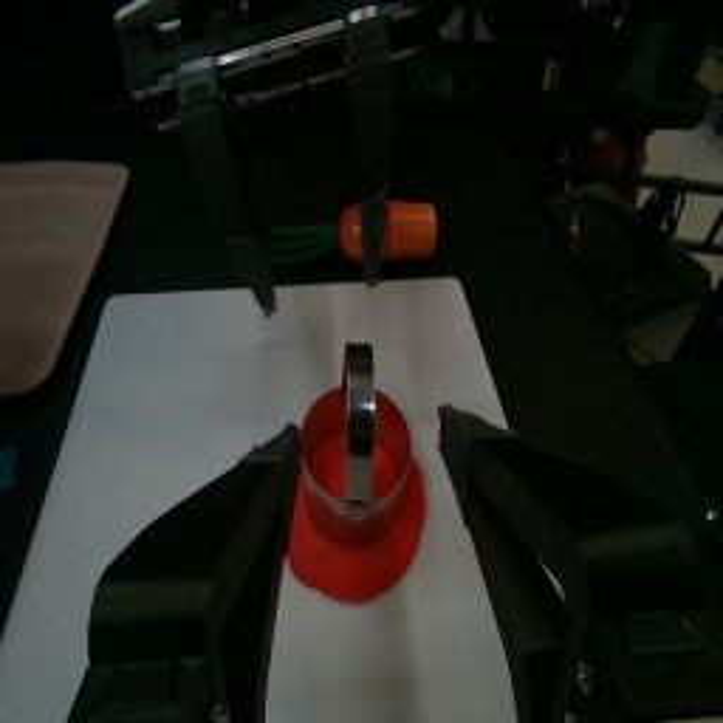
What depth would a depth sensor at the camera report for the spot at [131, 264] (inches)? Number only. 13.6
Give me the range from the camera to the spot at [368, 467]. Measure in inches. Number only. 7.3
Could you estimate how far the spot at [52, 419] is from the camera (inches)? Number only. 10.5
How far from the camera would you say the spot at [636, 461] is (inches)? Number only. 10.5
